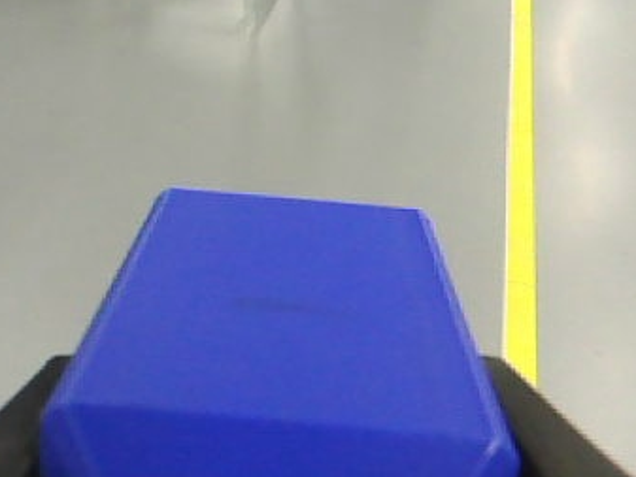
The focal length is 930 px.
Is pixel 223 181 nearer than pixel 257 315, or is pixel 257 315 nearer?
pixel 257 315

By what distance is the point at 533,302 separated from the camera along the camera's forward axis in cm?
169.5

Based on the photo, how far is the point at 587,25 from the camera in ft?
8.91

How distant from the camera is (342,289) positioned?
12.0 centimetres

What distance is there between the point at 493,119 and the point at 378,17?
60.5 cm

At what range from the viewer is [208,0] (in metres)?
2.66

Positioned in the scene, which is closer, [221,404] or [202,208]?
[221,404]

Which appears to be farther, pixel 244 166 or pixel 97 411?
pixel 244 166

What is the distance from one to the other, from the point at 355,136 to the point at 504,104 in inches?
16.58

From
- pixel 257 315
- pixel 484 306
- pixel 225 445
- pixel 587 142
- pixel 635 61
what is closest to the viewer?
pixel 225 445

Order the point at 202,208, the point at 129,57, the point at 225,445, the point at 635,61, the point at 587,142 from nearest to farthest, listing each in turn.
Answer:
the point at 225,445 < the point at 202,208 < the point at 587,142 < the point at 129,57 < the point at 635,61

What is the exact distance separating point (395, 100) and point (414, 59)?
24.1cm

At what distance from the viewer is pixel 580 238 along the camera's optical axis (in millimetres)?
1866

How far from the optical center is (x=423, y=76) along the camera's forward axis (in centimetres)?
237.2

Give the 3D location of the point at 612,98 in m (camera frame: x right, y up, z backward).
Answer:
(0.732, 0.350, -2.360)

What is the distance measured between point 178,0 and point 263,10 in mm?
249

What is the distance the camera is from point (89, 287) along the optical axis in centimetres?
162.1

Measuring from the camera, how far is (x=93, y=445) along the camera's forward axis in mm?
88

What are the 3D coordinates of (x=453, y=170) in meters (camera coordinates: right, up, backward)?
(0.292, 0.147, -2.024)

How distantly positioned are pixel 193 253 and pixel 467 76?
7.661ft

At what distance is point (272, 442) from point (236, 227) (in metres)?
0.06

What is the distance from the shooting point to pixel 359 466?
88 millimetres

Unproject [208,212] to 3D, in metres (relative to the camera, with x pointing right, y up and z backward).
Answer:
(-0.017, 0.004, -0.145)
